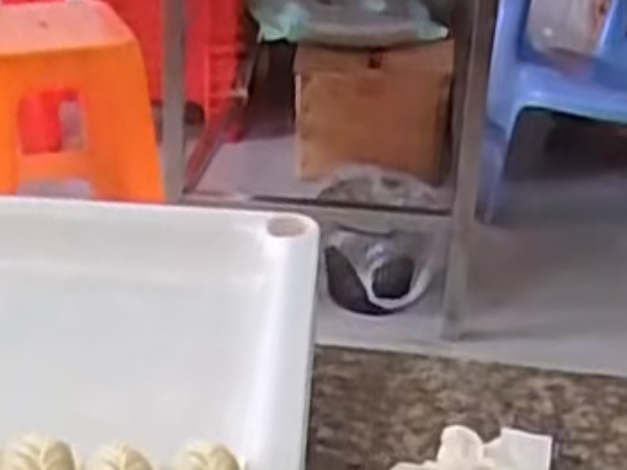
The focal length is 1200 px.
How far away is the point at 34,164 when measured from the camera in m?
2.203

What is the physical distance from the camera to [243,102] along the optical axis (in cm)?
260.1

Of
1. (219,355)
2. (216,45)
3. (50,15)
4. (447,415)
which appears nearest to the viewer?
(219,355)

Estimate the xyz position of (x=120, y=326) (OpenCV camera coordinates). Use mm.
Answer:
(-85, 40, 522)

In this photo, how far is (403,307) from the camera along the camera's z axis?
197.1cm

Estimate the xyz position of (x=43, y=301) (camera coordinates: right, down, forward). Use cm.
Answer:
(-12.2, 3.0, 53.4)

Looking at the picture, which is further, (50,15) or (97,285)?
(50,15)

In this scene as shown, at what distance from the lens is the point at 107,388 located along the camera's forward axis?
504 mm

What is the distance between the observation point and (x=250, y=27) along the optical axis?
2454 millimetres

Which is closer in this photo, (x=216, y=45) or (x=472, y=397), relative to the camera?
(x=472, y=397)

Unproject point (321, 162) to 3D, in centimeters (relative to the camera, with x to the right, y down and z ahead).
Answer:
(1.7, -16.0, 267.4)

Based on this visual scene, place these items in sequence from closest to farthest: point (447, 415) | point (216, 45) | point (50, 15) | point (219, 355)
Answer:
1. point (219, 355)
2. point (447, 415)
3. point (50, 15)
4. point (216, 45)

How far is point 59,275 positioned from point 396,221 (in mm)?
1379

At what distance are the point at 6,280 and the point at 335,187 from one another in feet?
4.931

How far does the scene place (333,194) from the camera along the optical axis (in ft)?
6.525

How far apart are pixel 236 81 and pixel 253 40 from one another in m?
0.108

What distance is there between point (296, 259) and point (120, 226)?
86 millimetres

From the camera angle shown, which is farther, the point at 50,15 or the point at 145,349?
the point at 50,15

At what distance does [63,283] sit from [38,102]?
6.379 ft

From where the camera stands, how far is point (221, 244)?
0.555 metres

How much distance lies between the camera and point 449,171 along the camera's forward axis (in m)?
2.494

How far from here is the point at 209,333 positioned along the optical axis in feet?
1.709

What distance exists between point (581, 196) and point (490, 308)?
0.533m
